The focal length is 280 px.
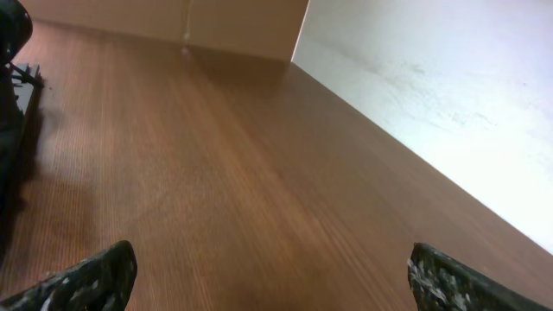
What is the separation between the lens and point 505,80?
53.3 cm

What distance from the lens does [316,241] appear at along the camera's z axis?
0.35 metres

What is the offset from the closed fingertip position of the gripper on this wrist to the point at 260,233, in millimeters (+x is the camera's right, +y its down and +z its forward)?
(-16, 60, 242)

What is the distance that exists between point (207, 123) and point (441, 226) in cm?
43.8

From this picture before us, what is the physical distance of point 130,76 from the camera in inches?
23.34

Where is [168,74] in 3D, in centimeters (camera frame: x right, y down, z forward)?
(-25.0, -19.0, 66.0)

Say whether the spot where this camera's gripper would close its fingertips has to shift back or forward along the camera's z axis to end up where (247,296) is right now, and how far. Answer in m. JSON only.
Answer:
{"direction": "forward", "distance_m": 0.172}

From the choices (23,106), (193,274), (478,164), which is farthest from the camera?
(478,164)

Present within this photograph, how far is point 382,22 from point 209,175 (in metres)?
0.66

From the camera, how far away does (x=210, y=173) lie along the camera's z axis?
403 millimetres

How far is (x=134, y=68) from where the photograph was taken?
2.076 ft

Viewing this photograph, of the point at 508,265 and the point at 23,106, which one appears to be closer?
the point at 23,106

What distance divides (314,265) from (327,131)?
0.38 m

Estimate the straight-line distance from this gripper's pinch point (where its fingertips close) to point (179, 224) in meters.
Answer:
0.25

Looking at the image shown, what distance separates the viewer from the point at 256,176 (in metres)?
0.43

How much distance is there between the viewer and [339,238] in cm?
36.9

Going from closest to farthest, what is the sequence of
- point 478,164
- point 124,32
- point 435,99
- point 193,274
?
point 193,274, point 478,164, point 435,99, point 124,32

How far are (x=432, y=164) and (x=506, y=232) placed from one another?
7.97 inches

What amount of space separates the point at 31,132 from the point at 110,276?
0.40 metres

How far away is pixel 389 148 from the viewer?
2.207 ft

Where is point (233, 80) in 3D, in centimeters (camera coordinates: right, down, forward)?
(-10.7, -19.8, 74.7)

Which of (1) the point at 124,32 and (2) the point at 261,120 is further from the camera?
(1) the point at 124,32

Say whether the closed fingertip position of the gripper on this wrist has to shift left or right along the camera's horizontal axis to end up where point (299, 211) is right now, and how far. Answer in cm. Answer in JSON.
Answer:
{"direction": "right", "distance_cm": 3.6}

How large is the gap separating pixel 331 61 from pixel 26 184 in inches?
33.51

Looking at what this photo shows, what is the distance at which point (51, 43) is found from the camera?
617mm

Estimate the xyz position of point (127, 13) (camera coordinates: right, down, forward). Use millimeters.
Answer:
(-413, -399, 783)

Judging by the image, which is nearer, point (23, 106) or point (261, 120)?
point (23, 106)
